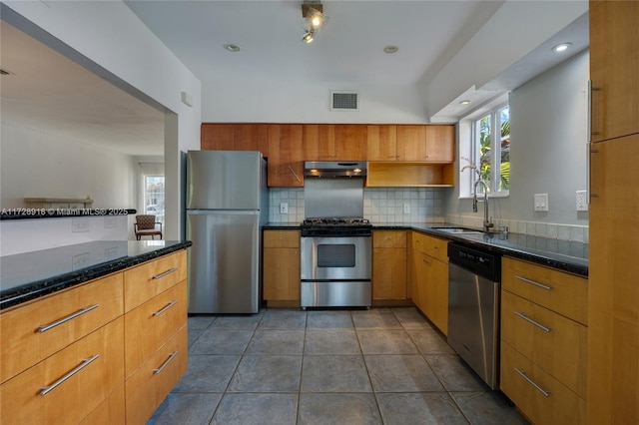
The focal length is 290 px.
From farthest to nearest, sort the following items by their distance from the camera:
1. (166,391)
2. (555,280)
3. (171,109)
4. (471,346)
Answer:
(171,109)
(471,346)
(166,391)
(555,280)

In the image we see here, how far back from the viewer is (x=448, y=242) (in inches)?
86.4

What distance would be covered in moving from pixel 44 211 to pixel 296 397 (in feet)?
5.27

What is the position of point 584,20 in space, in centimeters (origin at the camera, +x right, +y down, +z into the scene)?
(136, -98, 147)

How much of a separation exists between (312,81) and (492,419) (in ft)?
11.0

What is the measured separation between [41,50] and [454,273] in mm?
3933

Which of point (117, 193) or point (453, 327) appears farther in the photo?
point (117, 193)

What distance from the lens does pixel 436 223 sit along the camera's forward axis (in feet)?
11.7

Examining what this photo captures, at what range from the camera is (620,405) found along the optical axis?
933mm

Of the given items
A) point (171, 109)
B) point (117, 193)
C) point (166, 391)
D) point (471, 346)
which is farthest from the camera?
point (117, 193)

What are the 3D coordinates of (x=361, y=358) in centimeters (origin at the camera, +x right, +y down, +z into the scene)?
(31, 107, 211)

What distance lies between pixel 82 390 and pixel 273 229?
2192mm

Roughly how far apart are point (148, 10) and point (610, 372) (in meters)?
3.22

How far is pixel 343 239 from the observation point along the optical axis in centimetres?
309

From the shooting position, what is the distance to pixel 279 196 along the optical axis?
363 cm

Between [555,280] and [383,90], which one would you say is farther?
[383,90]

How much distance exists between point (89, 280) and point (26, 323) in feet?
0.71

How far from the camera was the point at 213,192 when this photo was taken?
2896mm

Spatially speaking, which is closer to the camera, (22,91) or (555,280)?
(555,280)

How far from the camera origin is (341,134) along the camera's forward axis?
11.1ft

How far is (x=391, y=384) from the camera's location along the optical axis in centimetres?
180

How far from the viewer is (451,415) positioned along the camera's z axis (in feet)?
5.07

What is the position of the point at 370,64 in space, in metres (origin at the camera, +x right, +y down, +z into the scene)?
(0.53, -1.52, 2.96)
